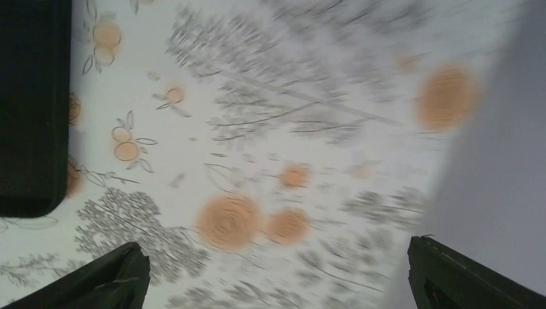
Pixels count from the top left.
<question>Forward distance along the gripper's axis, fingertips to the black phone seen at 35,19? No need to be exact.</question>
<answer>approximately 7 cm</answer>
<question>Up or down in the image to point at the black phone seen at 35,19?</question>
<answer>up</answer>
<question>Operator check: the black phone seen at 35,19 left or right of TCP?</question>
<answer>left</answer>
